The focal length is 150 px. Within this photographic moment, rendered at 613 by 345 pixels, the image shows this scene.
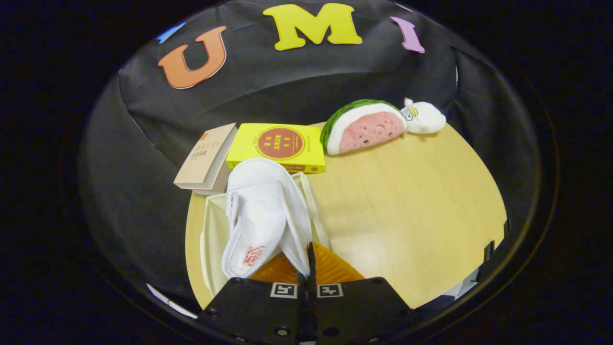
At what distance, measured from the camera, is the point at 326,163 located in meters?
0.452

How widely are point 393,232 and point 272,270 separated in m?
0.299

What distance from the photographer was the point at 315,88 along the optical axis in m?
0.537

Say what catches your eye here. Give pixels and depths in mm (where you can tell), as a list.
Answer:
- watermelon plush (364, 127): 384 mm
- tan book (206, 158): 387 mm
- white plush toy (424, 117): 391 mm
- yellow book (278, 146): 410 mm
- white shoe (263, 215)
- storage box (210, 239): 195 mm

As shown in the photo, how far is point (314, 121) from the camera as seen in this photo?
0.670m

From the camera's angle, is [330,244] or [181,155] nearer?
[330,244]

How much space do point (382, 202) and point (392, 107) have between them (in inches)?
13.18

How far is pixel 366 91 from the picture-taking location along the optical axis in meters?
0.576

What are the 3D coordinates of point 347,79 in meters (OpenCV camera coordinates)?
(0.155, -0.468, 0.518)

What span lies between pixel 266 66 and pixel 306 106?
0.894ft

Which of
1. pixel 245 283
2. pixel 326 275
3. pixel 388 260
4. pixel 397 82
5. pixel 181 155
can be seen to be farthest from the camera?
pixel 181 155

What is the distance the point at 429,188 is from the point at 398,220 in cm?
15.2

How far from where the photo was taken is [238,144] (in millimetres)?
398

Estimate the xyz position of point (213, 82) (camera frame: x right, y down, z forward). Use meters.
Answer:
(-0.391, -0.430, 0.402)

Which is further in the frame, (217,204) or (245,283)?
(217,204)

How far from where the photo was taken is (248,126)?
446mm

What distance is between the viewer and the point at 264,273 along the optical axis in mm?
82

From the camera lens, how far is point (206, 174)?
1.143 ft
